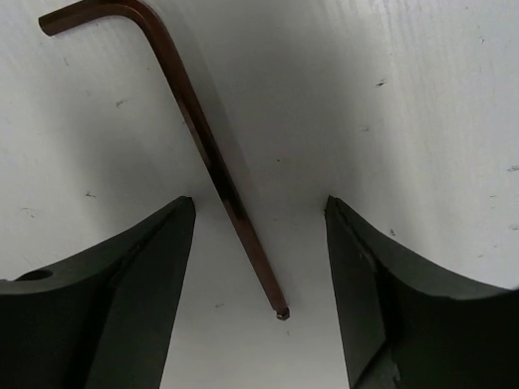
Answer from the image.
(1) Measured only along the gripper's pointing direction, how far away from the fingertips is the reddish-brown hex key? Use a full sentence.
Solution: The forward offset of the reddish-brown hex key from the gripper's fingertips along the tool axis is 2.4 cm.
(2) To grab the reddish-brown hex key, do I steer left or right? Use a full sentence.
Solution: The lateral correction needed for the reddish-brown hex key is to the left.
